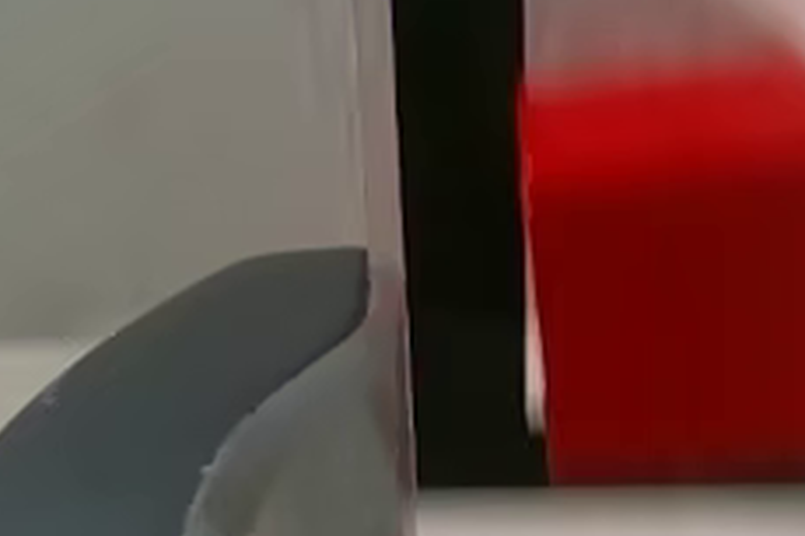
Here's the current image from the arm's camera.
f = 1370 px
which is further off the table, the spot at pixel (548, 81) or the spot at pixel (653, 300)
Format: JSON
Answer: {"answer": "spot at pixel (653, 300)"}
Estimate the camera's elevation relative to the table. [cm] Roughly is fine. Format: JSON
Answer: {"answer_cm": 19}
